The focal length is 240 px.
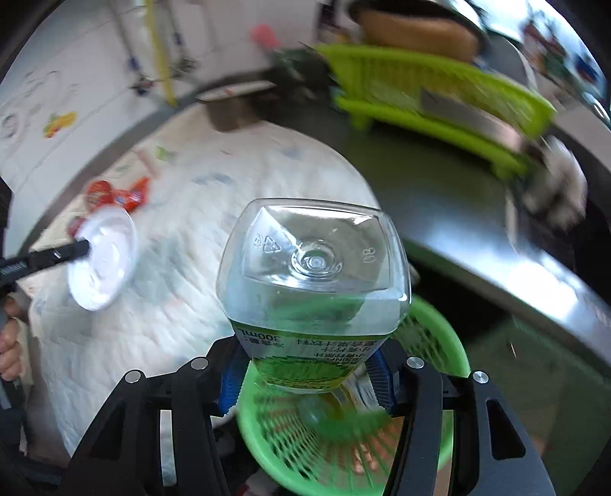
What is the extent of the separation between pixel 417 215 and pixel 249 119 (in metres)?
0.423

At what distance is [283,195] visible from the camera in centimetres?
29.3

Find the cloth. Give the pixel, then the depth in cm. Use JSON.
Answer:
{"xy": [183, 297], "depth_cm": 23.2}

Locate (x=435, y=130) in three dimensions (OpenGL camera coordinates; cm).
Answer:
(21.9, 21.7, -30.6)

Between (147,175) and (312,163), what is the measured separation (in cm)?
39.6

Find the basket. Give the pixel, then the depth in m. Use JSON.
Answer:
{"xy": [431, 343], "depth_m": 0.262}

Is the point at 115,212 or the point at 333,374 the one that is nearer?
the point at 333,374

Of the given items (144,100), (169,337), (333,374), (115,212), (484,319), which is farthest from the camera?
(144,100)

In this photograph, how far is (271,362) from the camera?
0.089 m

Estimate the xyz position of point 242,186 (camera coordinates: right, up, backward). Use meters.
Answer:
(-0.091, 0.108, -0.326)

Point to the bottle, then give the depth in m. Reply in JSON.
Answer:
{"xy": [313, 267], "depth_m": 0.065}

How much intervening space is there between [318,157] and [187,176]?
0.809ft

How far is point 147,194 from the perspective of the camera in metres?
0.380

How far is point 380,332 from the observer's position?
0.204ft

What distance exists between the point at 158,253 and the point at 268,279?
11.30 inches

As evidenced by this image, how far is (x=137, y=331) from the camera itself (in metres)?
0.212

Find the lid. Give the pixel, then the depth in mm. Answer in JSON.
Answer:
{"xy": [103, 259], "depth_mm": 150}

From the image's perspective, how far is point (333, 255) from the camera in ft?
0.221

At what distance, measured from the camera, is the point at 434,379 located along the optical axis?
6.3 centimetres

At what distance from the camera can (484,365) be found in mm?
322

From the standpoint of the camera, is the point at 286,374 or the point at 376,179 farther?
the point at 376,179
